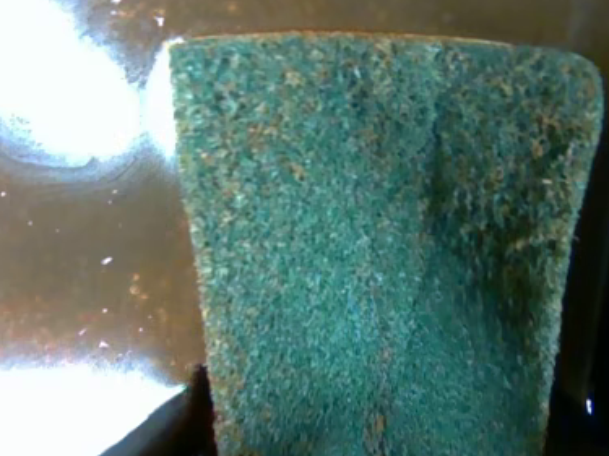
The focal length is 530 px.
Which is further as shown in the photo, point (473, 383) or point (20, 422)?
point (20, 422)

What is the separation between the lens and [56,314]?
9.7 cm

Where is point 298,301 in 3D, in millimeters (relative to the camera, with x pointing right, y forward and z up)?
(-1, 67, -9)

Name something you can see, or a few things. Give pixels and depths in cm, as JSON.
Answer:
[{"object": "sponge", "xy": [380, 262], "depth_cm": 6.7}]

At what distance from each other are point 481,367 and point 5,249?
3.10 inches

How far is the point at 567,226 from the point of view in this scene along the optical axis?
0.06 m

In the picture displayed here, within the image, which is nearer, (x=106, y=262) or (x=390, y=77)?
(x=390, y=77)

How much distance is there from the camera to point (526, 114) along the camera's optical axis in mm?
60

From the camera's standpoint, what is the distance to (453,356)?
0.227ft

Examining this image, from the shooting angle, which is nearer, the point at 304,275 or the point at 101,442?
the point at 304,275

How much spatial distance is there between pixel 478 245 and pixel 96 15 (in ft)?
0.22

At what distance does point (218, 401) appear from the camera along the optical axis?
7.2 centimetres

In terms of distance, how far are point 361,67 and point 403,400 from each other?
0.04m

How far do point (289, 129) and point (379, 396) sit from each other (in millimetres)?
37

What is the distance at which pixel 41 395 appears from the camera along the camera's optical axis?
0.332ft

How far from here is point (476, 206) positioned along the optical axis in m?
0.06

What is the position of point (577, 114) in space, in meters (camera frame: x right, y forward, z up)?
(0.033, 0.059, 0.014)

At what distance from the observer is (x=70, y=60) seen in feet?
0.29
